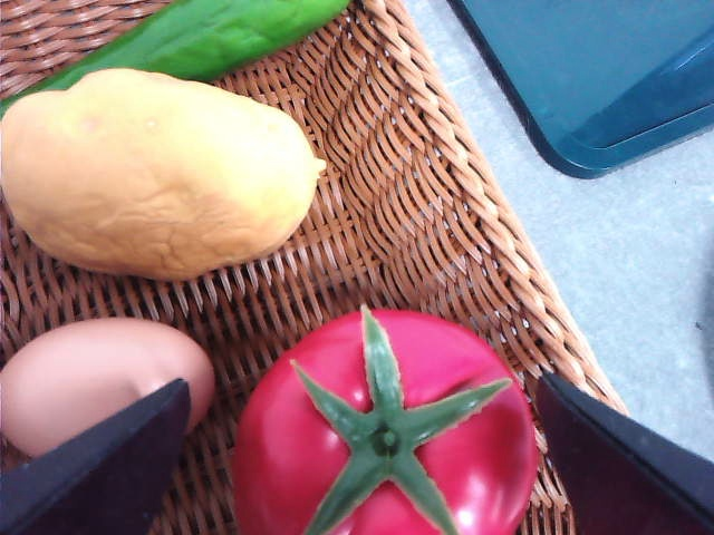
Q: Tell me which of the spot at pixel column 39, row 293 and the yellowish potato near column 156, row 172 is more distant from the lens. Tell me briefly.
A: The spot at pixel column 39, row 293 lies farther out.
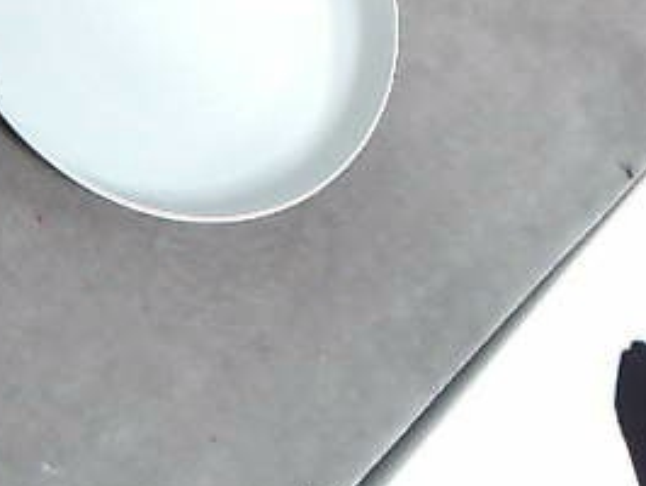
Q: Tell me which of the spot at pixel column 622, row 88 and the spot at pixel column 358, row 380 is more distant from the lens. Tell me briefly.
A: The spot at pixel column 622, row 88 lies farther out.
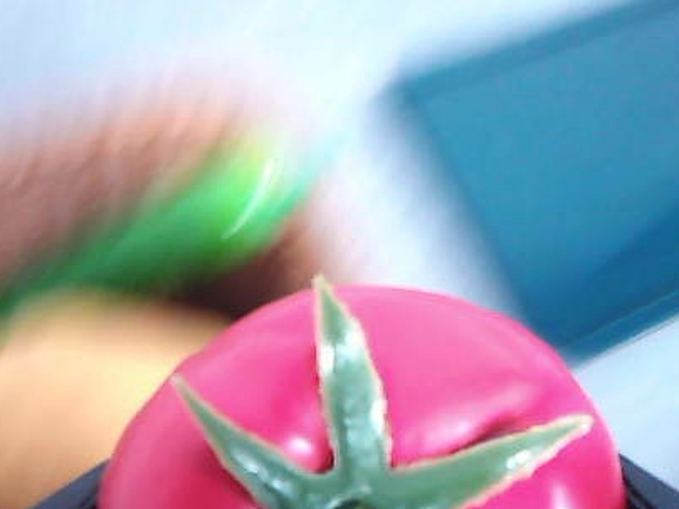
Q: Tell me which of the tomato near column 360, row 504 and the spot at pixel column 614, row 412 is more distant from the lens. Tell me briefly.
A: The spot at pixel column 614, row 412 lies farther out.
